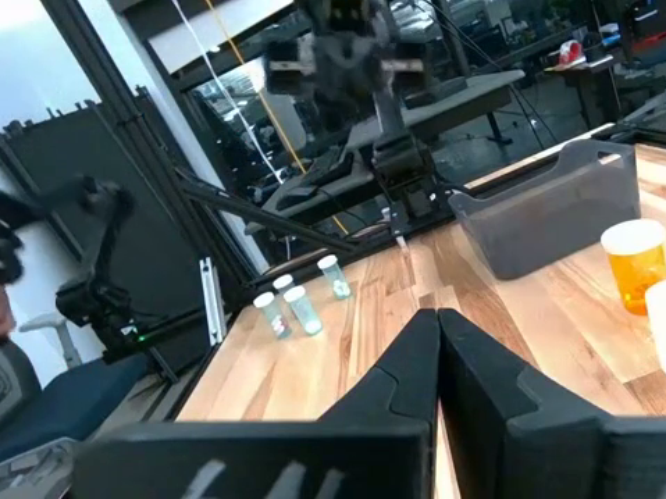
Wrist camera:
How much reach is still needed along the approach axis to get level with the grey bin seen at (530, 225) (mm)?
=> approximately 351 millimeters
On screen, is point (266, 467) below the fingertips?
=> yes
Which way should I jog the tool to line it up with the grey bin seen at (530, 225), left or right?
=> right
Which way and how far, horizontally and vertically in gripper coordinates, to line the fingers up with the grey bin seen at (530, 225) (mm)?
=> right 124 millimeters, down 87 millimeters
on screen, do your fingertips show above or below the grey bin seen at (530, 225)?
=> below
